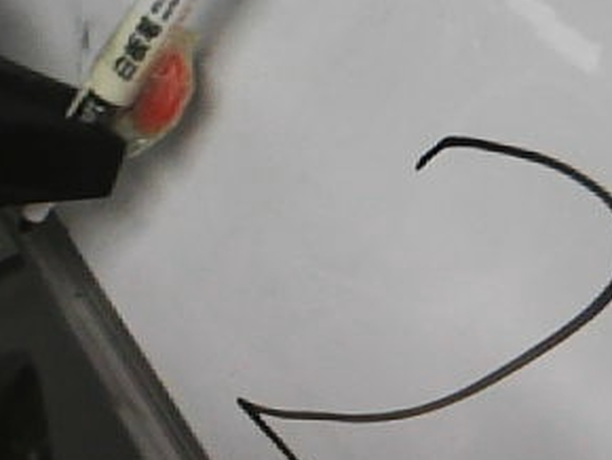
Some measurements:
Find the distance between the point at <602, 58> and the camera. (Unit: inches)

9.3

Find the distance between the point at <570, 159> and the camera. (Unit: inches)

9.5

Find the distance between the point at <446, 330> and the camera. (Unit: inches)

10.4

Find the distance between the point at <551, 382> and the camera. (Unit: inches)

9.6

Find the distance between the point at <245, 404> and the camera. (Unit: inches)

12.2

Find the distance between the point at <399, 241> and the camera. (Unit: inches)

10.8

